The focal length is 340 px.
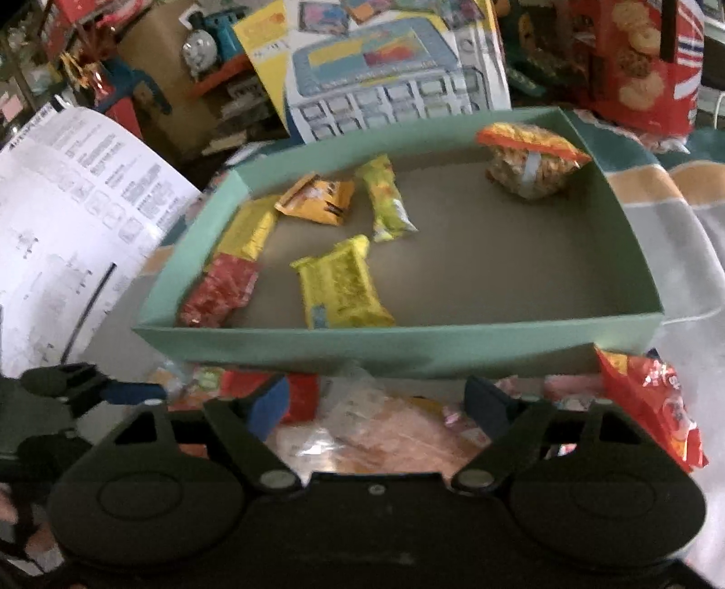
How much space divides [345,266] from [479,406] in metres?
0.164

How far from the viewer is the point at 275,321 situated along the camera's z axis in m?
0.267

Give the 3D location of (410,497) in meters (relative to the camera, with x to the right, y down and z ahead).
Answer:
(0.006, 0.035, 0.052)

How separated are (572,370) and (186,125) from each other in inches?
34.90

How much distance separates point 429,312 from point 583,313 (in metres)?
0.106

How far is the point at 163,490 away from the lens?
0.045m

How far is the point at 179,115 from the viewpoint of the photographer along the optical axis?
24.78 inches

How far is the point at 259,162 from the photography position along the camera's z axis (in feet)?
1.207

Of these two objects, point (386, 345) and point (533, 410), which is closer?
point (533, 410)

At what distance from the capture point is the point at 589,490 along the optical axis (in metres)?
0.045

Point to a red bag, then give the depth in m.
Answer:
[647, 403], 0.111 m

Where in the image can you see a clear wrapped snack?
(375, 435)

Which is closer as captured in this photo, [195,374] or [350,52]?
[195,374]

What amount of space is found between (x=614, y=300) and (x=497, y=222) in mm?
117

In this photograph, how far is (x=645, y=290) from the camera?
135 millimetres

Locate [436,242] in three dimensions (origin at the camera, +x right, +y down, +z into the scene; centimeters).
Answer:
(4.9, -4.6, 26.7)

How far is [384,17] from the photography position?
276 millimetres

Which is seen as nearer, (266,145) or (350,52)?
(350,52)

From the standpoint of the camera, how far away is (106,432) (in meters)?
0.252
